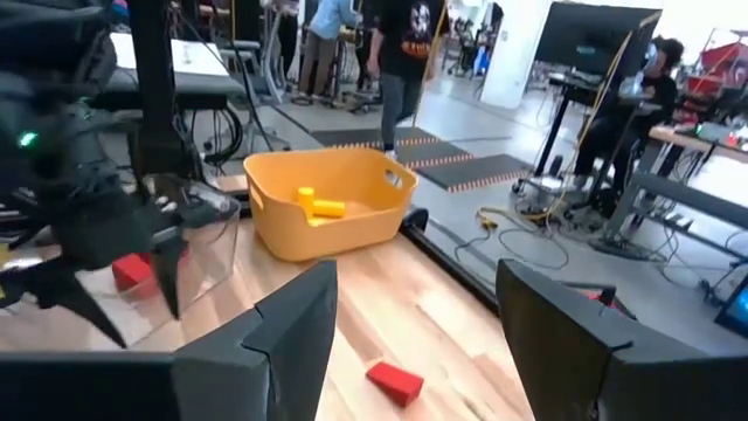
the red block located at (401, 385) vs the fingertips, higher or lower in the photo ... lower
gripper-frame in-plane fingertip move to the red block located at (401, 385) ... right 1 centimetre and down 27 centimetres
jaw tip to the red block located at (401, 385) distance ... 35 centimetres
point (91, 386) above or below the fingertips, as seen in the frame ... below
